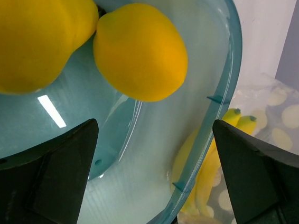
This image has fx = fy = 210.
For a 5 inches opening, is the lemon @ (140,51) narrow enough? Reply YES or NO.

YES

Report the depth value at the lemon @ (140,51). I need it in inches.

5.4 inches

Where along the depth axis is the pear @ (26,29), counting from the camera? I need it in inches.

3.3 inches

